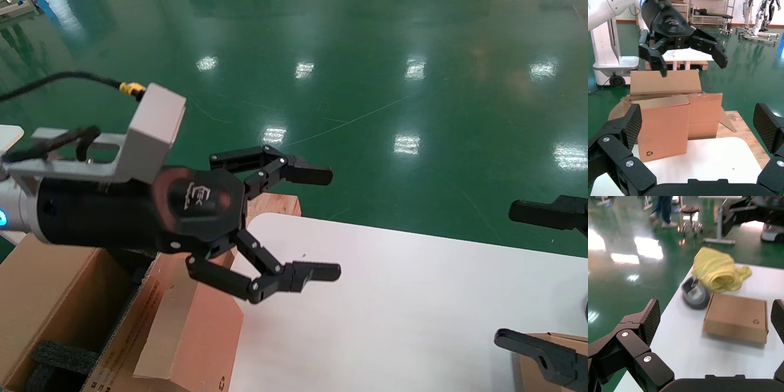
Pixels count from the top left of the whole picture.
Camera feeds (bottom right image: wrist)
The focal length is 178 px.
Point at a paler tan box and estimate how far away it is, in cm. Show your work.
Pixel: (736, 316)
Edge pixels: (706, 311), (767, 322)
Apparent size = sqrt((767 - 706)**2 + (322 - 311)**2) = 62 px
True size ~ 23.3 cm
Distance = focal length * true size / apparent size = 178 * 23.3 / 62 = 66.9 cm
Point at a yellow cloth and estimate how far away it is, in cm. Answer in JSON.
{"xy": [720, 271], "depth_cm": 92.0}
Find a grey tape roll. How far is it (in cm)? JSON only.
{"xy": [696, 294], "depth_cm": 80.9}
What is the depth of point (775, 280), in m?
1.015
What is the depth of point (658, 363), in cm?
8.4
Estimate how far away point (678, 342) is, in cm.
62.1
